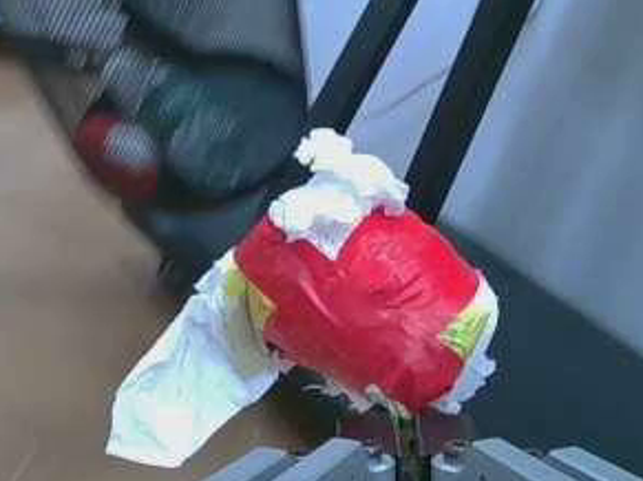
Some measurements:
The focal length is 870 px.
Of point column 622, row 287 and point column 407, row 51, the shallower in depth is point column 622, row 287.
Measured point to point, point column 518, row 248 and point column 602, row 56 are 0.241 m apart.
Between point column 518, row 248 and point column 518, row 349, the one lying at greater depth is point column 518, row 248.
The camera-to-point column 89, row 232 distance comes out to 0.904 m.
